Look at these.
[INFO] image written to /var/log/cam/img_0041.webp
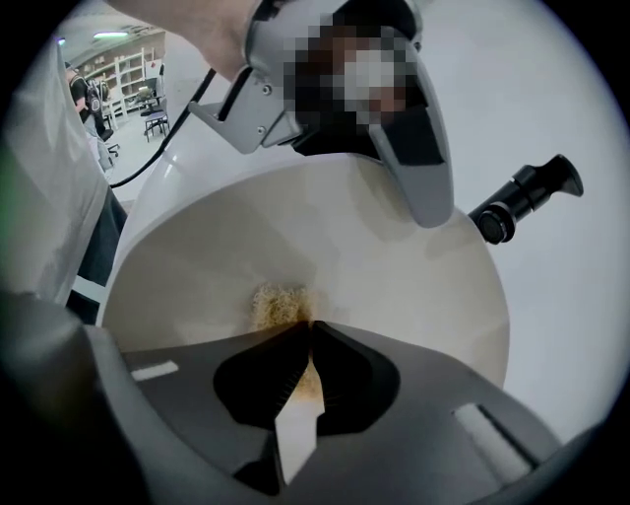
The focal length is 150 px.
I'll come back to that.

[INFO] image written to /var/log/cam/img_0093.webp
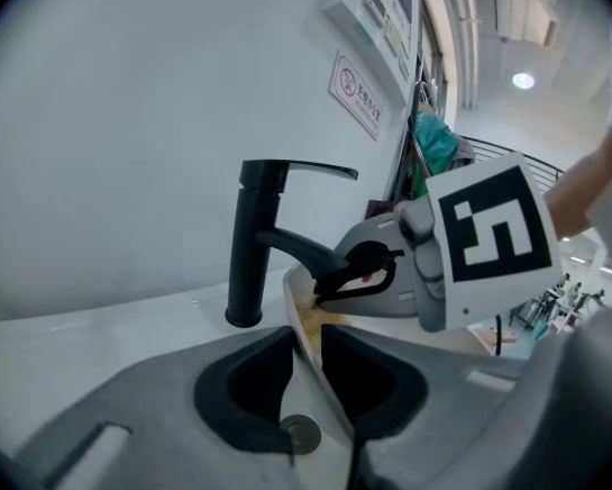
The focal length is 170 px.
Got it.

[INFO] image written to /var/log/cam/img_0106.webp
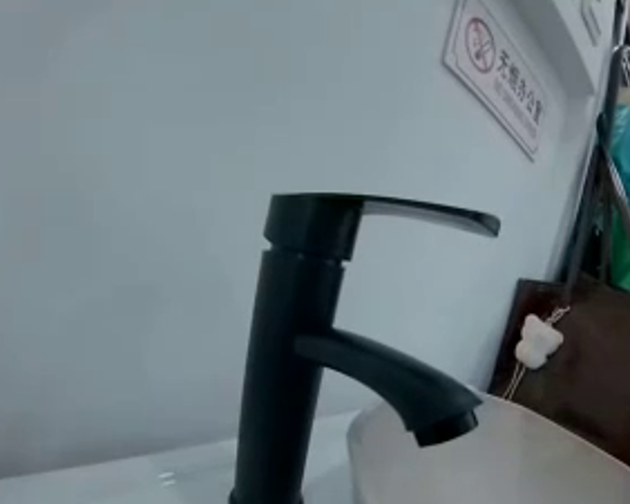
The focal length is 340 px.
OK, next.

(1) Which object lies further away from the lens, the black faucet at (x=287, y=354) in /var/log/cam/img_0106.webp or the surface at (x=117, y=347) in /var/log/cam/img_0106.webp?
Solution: That would be the surface at (x=117, y=347) in /var/log/cam/img_0106.webp.
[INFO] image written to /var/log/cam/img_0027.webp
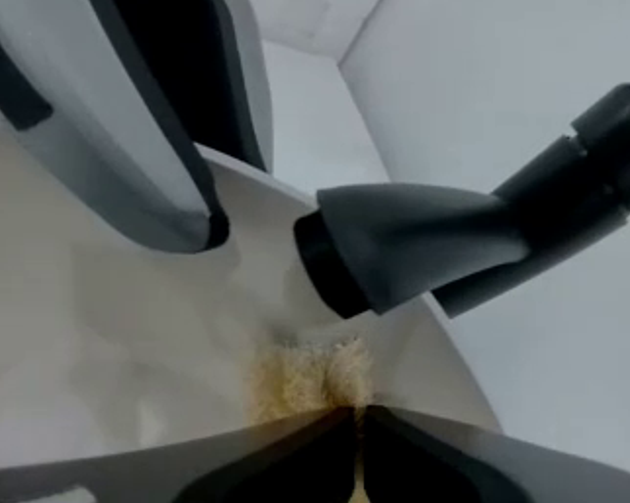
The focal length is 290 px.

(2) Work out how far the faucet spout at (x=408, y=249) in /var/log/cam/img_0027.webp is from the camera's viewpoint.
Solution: Looks like 2.1 inches.
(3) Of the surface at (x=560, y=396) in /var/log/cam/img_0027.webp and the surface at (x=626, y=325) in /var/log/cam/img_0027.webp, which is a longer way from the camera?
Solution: My answer is the surface at (x=560, y=396) in /var/log/cam/img_0027.webp.
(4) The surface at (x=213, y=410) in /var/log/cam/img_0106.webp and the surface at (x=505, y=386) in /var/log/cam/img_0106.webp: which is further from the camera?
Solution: I think the surface at (x=505, y=386) in /var/log/cam/img_0106.webp.
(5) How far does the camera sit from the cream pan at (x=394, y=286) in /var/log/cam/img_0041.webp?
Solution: Close to 5.2 inches.
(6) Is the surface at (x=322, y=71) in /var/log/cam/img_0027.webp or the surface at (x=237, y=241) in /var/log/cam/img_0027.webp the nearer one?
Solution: The closer one is the surface at (x=237, y=241) in /var/log/cam/img_0027.webp.
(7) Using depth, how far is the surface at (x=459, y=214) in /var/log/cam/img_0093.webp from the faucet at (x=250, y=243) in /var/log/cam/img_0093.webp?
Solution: That's roughly 6.0 inches.
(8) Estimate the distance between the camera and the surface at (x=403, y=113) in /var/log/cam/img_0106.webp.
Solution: 12.4 inches, roughly.
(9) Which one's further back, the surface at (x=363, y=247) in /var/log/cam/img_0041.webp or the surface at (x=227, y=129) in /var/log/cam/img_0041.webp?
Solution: The surface at (x=363, y=247) in /var/log/cam/img_0041.webp is the more distant one.
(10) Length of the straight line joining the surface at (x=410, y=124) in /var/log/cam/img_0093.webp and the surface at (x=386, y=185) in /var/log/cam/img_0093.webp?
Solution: It's about 9.7 inches.
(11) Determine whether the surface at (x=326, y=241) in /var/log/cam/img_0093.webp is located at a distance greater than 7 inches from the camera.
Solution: Yes.
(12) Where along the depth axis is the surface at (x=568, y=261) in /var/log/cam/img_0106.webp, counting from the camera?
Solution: 19.8 inches, roughly.
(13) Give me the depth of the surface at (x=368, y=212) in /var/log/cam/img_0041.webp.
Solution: Its depth is about 4.2 inches.
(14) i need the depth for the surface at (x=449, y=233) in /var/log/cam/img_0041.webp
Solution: Close to 4.2 inches.
